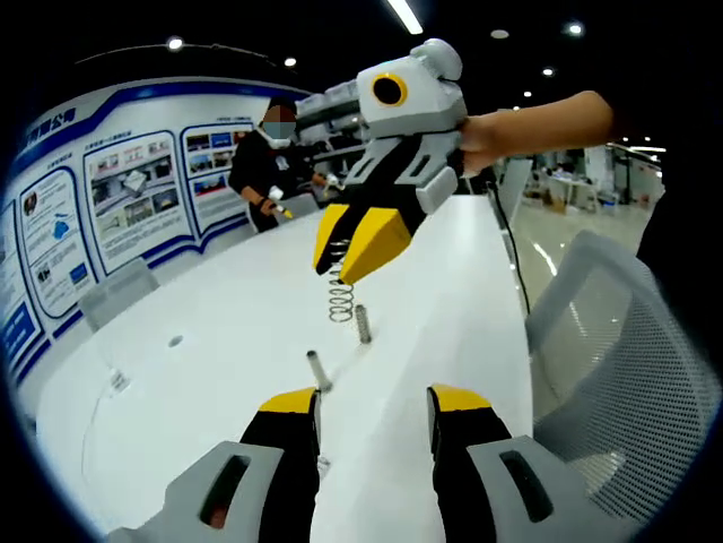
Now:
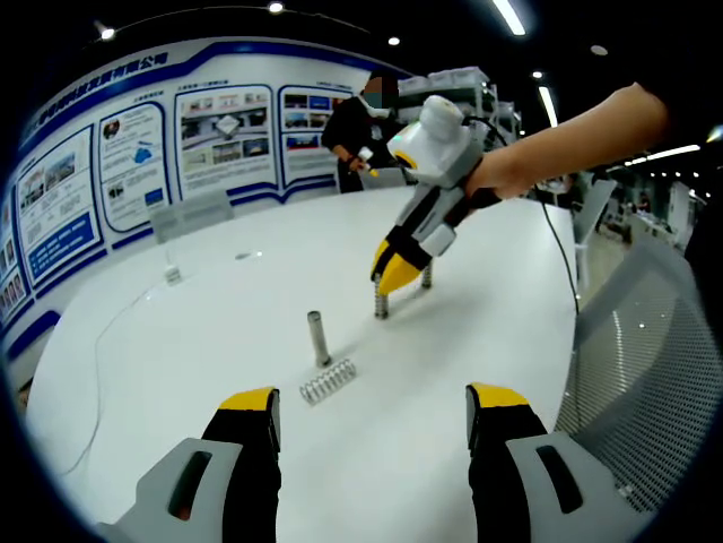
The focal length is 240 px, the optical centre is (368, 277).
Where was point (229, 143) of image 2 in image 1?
[139, 200]
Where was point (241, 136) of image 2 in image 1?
[149, 191]
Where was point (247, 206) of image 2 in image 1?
[168, 265]
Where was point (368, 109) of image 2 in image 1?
[269, 141]
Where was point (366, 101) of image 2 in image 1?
[266, 133]
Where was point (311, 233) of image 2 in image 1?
[235, 296]
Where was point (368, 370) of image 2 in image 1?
[341, 453]
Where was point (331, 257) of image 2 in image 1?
[262, 324]
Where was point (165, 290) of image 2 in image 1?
[115, 397]
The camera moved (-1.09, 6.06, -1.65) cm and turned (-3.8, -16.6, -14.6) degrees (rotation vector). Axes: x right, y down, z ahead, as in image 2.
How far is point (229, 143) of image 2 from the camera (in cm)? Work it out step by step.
Same point in image 1: (139, 200)
Lens distortion: too large to triangulate
Estimated depth ≈ 161.2 cm
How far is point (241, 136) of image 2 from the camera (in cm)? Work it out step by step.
Same point in image 1: (149, 191)
Lens distortion: too large to triangulate
Estimated depth ≈ 166.0 cm
